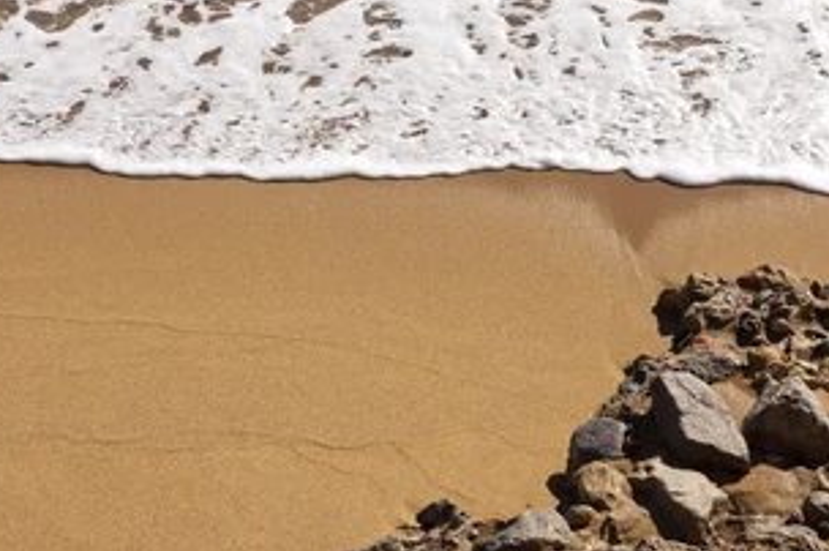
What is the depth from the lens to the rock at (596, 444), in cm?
624.2
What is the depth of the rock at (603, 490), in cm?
600.8
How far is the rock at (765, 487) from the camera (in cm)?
595.7
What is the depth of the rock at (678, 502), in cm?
581.6
